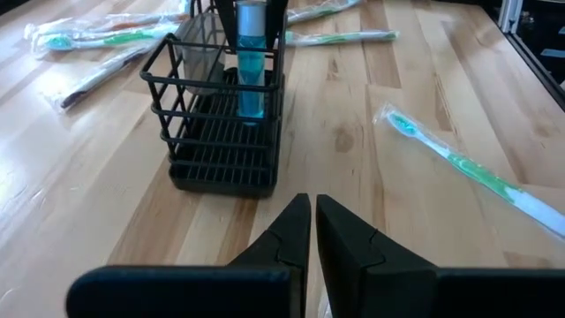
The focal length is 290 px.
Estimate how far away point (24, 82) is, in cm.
29.6
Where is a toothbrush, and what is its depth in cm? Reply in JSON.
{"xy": [516, 197], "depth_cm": 23.1}
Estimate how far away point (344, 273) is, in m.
0.070
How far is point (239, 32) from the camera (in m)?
0.203
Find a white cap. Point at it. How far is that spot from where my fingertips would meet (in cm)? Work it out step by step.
Where the fingertips would meet: pixel (310, 211), depth ≈ 11.0 cm
White cap: pixel (245, 31), depth ≈ 20.1 cm
Forward = object depth - fingertip depth = 20.1 - 11.0 = 9.1 cm
Right of the fingertips ≈ -3.7 cm
Down from the fingertips ≈ -11.1 cm
Distance = √(forward² + right² + down²) = √(9.1² + (-3.7)² + (-11.1)²) = 14.8 cm
